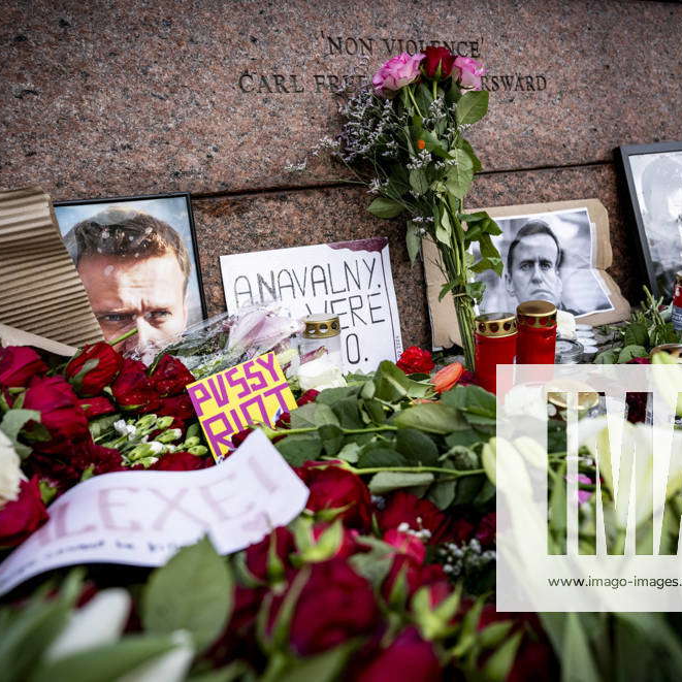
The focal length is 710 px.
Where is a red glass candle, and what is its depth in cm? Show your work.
Pixel: (493, 347)
Opposite edges: (486, 389), (500, 313)
Span in the image = √((500 − 486)² + (389 − 313)²) = 77 px
Physical span ≈ 9.9 cm
Distance from the camera = focal length × physical span ÷ span in the image = 710 × 9.9 ÷ 77 = 91.3 cm
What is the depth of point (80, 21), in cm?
103.0
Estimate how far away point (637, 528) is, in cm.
59.1
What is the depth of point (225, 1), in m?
1.113
